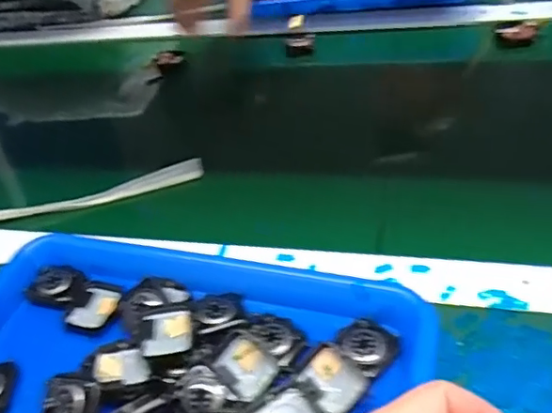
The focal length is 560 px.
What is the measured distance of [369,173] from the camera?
3.751 ft

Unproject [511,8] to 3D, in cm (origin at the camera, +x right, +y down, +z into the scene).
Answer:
(28.2, -23.9, 69.0)

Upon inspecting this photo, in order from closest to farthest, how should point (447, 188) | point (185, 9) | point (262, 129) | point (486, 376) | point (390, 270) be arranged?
1. point (486, 376)
2. point (390, 270)
3. point (185, 9)
4. point (262, 129)
5. point (447, 188)

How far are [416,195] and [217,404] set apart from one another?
0.921 metres

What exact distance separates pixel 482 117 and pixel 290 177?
401mm

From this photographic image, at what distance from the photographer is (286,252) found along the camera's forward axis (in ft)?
1.484

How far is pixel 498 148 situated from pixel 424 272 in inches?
33.14

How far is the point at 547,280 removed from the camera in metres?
0.402

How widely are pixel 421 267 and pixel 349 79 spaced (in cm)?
69.7

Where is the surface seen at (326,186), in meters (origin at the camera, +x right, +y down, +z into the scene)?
(0.101, -0.041, 1.138)

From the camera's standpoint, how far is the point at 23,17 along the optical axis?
32.76 inches

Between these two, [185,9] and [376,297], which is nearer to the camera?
[376,297]

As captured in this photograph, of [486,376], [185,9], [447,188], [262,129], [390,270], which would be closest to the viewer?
[486,376]

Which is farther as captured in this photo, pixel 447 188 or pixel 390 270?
pixel 447 188

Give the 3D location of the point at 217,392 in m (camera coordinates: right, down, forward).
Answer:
(-0.037, 0.117, 0.349)

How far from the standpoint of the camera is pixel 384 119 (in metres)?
1.100

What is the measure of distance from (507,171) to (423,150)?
0.635ft

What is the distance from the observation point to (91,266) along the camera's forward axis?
465mm

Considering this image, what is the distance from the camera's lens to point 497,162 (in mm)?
1180

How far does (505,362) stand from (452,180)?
2.857ft

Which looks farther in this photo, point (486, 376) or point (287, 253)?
point (287, 253)

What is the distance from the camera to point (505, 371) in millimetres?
361

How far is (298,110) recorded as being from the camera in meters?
1.066
